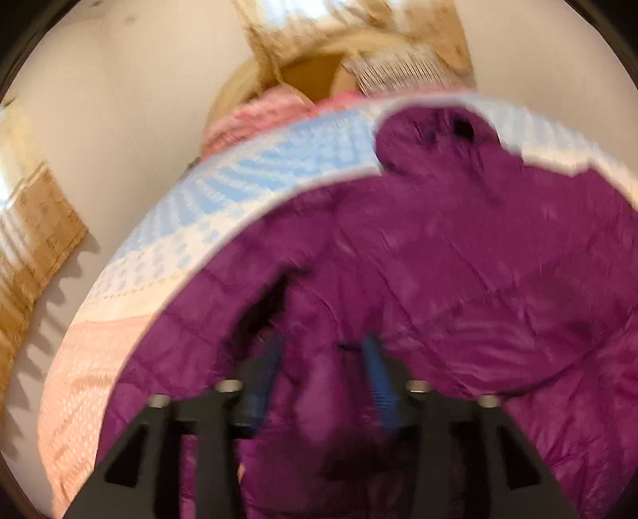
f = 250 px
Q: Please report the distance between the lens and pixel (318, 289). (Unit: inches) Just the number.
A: 7.0
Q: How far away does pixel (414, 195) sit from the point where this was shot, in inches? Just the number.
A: 9.4
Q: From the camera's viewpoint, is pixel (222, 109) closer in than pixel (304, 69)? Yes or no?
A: no
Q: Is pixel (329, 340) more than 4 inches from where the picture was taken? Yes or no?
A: yes
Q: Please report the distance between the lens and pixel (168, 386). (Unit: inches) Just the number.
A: 6.4
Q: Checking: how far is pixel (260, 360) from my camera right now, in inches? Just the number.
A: 3.6
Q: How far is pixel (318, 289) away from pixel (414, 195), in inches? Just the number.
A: 5.9
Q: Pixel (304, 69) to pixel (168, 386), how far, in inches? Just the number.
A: 66.6
